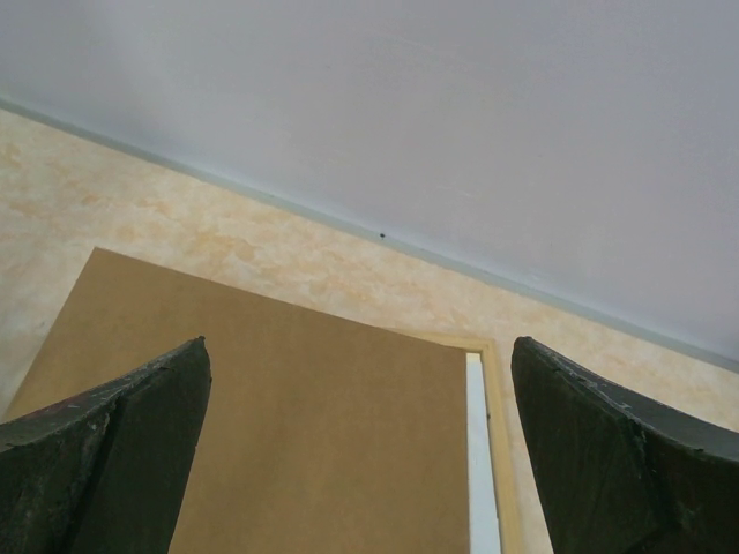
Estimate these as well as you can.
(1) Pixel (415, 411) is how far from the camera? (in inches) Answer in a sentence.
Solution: From where the picture was taken, pixel (415, 411) is about 19.7 inches away.
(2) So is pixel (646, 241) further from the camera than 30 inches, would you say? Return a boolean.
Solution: False
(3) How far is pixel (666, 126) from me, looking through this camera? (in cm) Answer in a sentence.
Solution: The distance between the lens and pixel (666, 126) is 44.3 centimetres.
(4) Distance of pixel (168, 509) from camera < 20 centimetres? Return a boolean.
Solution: True
